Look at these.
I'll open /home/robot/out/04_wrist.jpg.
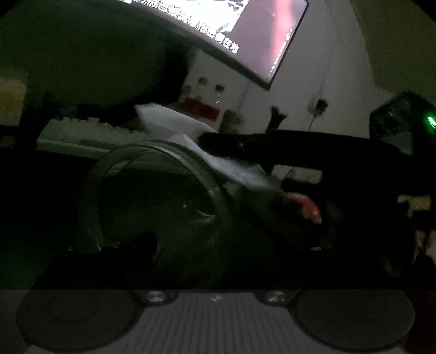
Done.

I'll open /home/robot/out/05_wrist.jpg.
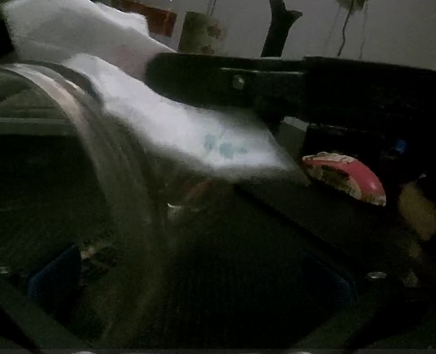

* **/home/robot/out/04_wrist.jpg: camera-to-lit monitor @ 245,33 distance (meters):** 0.377
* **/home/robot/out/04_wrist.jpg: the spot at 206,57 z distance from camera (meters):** 0.597
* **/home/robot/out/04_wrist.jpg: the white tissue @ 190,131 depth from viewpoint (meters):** 0.189
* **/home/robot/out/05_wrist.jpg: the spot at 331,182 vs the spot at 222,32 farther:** spot at 222,32
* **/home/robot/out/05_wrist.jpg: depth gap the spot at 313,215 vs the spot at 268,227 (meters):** 0.051
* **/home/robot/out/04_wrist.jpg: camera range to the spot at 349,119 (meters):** 1.324
